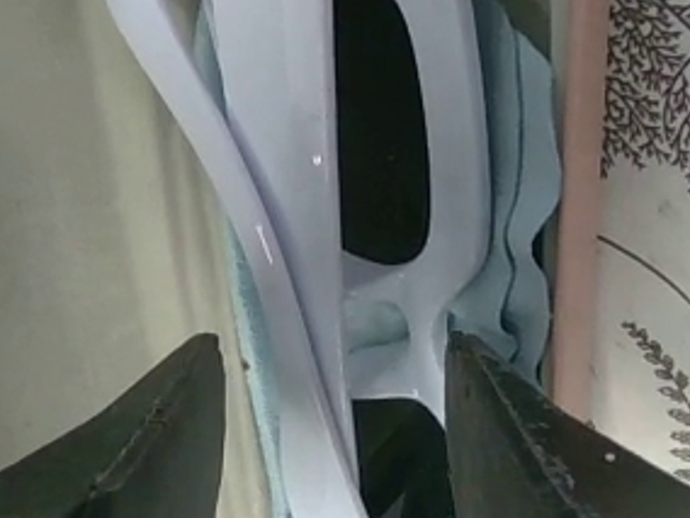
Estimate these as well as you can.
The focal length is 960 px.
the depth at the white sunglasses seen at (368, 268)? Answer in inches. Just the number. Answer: 6.1
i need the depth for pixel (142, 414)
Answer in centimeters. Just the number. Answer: 10.9
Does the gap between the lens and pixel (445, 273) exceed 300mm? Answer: no
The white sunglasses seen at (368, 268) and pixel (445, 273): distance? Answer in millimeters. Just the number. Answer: 14
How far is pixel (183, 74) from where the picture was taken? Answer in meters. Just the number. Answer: 0.132
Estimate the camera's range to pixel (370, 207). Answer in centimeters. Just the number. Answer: 15.0
